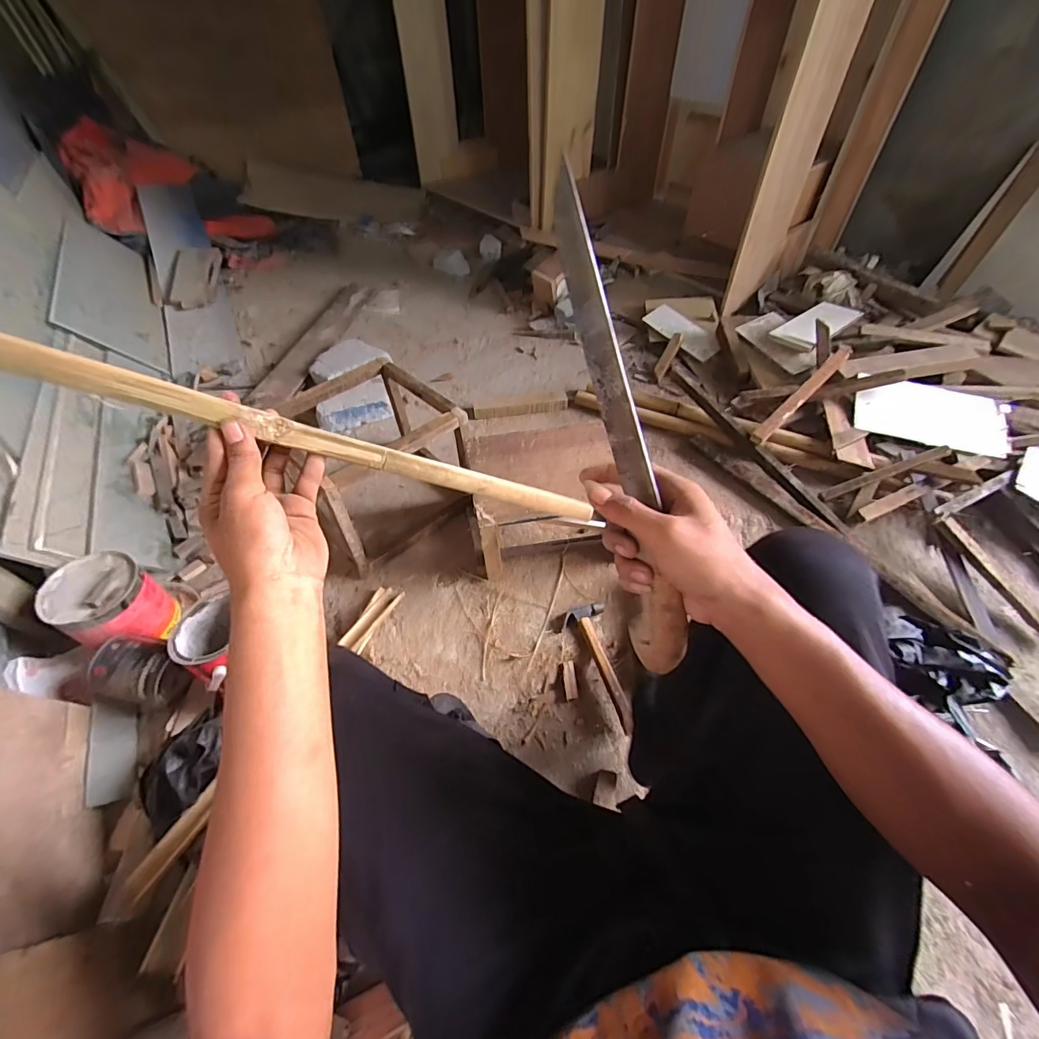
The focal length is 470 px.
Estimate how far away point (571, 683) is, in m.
0.879
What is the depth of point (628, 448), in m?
0.322
